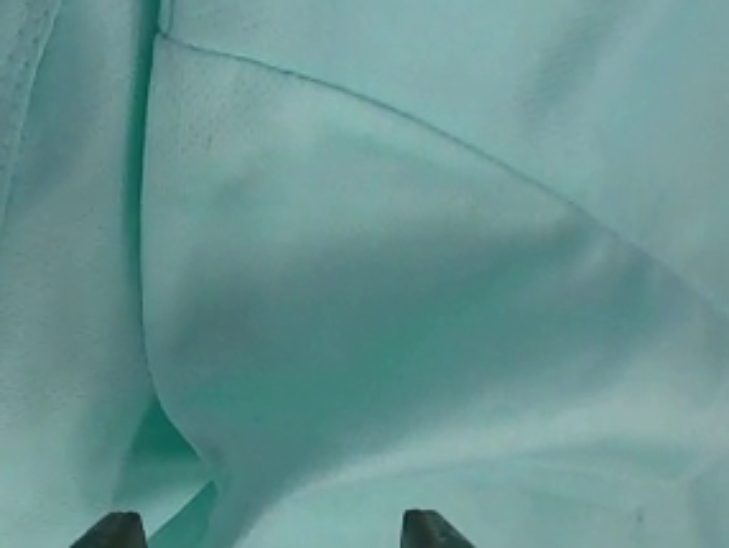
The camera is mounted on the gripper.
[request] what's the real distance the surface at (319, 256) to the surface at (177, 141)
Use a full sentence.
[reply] The surface at (319, 256) and the surface at (177, 141) sit about 38 millimetres from each other.
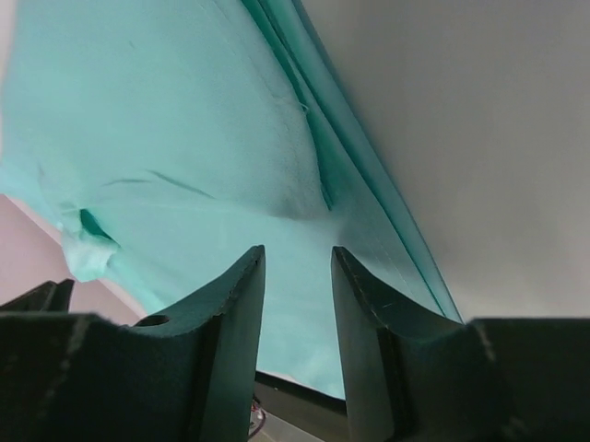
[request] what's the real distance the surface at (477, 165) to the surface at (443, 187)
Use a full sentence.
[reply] The surface at (477, 165) and the surface at (443, 187) sit about 16 millimetres from each other.
